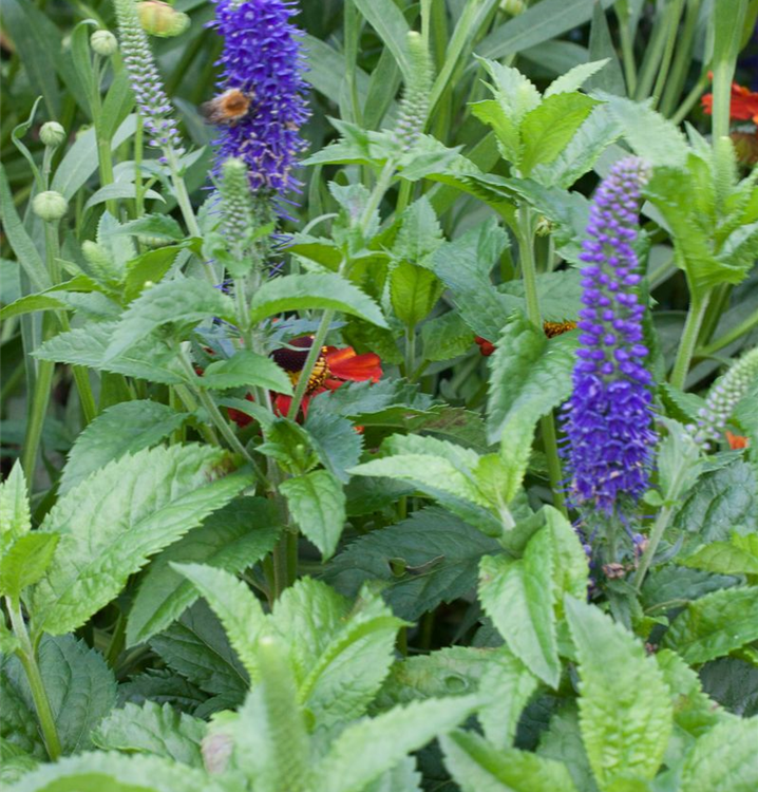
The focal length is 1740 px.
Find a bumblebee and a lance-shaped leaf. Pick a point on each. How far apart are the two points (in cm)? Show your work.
Bumblebee: pixel (227, 107), depth: about 49.8 cm
Lance-shaped leaf: pixel (125, 526), depth: about 50.1 cm
Difference across the image: about 12.4 cm
Depth difference = 50.1 - 49.8 = 0.3 cm
Straight-line distance = sqrt(difference across the image^2 + depth difference^2) = sqrt(12.4^2 + 0.3^2) = 12.4 cm
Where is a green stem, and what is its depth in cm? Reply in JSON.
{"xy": [537, 323], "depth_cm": 53.1}
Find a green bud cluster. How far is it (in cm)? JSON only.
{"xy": [415, 93], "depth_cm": 46.5}
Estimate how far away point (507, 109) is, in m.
0.520
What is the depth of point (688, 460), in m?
0.453
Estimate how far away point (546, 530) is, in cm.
44.5
